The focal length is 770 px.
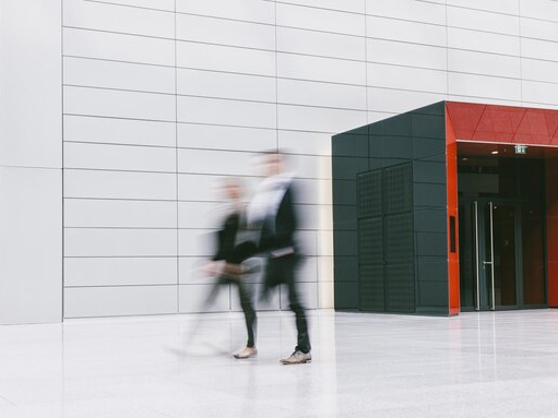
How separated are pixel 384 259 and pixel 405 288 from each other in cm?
112

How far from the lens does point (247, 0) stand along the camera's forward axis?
18.9 metres

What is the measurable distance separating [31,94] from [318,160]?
23.4 ft

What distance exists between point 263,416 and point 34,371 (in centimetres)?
330

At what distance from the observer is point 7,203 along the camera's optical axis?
15.7 meters

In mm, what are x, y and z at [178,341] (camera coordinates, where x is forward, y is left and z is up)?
(10312, 1349, -1775)

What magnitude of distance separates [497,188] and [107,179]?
9.49 m

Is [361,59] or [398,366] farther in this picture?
[361,59]

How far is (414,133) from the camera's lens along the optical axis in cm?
1613

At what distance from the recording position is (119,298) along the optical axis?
1707cm

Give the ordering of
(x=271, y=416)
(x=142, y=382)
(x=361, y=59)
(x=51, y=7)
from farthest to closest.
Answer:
(x=361, y=59)
(x=51, y=7)
(x=142, y=382)
(x=271, y=416)

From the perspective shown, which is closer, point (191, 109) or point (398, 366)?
point (398, 366)

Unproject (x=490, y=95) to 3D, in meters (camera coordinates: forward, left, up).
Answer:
(21.78, -6.04, 3.24)

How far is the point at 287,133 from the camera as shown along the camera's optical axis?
1917 cm

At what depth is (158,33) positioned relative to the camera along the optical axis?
17.9 meters

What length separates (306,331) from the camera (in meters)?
7.41

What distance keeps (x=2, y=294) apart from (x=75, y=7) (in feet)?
21.3

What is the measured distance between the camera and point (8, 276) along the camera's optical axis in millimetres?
15732

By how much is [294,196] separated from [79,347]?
4.04 m

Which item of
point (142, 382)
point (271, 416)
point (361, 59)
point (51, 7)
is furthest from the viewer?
point (361, 59)

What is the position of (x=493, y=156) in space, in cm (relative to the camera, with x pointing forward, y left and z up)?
(1871, -524, 128)

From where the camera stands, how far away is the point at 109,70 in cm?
1735

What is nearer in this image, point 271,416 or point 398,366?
point 271,416
